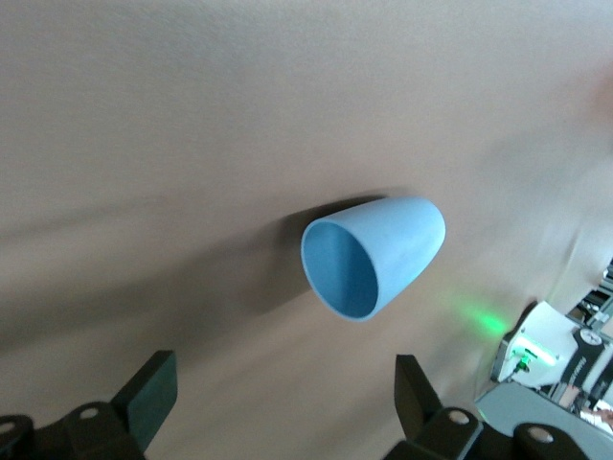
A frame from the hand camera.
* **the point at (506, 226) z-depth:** 0.535 metres
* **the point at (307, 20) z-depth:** 0.213 metres
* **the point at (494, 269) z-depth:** 0.580 metres
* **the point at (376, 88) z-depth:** 0.268 metres
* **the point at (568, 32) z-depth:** 0.415 metres
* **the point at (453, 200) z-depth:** 0.406 metres
